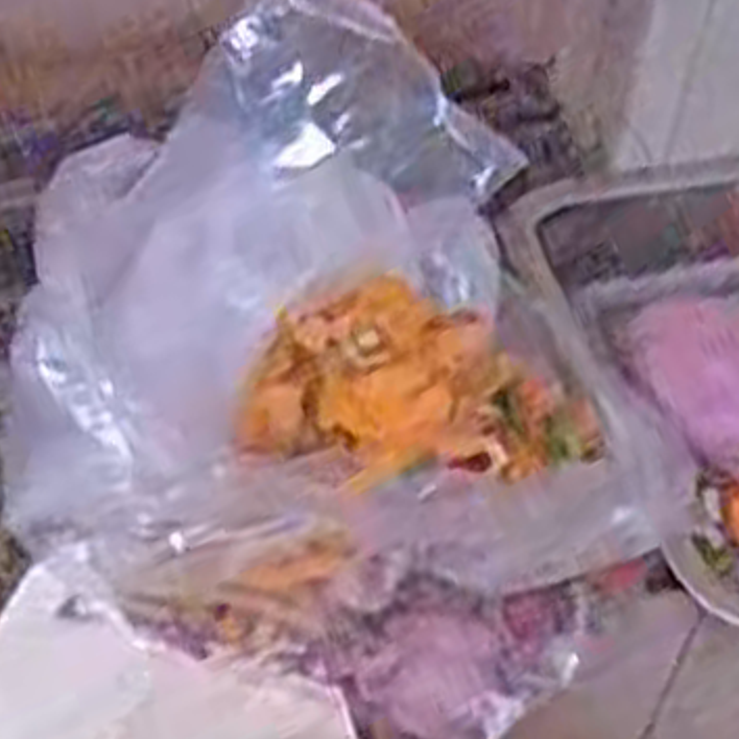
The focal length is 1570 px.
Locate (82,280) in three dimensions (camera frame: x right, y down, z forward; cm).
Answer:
(-11.1, -3.4, 60.3)

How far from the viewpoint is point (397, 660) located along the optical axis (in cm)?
58.7

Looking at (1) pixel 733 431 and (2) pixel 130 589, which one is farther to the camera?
(1) pixel 733 431

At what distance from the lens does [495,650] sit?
587 millimetres

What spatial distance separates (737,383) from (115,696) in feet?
0.92

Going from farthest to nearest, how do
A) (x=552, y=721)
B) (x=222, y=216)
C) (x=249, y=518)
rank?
(x=552, y=721) > (x=222, y=216) > (x=249, y=518)

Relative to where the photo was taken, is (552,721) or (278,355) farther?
(552,721)

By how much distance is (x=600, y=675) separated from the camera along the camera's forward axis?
2.211 ft

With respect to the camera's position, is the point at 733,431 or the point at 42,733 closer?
the point at 42,733

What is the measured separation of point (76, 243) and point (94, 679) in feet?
0.54

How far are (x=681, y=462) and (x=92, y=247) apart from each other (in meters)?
0.25

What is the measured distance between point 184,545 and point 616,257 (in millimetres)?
260

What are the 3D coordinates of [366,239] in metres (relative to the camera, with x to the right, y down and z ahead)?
(-0.001, -0.051, 0.609)

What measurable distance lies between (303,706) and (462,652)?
62 mm

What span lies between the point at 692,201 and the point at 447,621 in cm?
24.7

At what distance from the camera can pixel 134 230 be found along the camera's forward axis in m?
0.61

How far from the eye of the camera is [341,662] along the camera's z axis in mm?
587

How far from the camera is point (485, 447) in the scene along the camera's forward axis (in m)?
0.55

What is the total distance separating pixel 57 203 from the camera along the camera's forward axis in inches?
23.12

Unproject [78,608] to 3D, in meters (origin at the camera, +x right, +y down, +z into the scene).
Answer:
(-0.109, 0.089, 0.585)

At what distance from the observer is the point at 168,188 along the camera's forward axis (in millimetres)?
612

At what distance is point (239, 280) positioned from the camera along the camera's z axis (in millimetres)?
605

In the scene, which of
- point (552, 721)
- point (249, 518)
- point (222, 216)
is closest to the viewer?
point (249, 518)
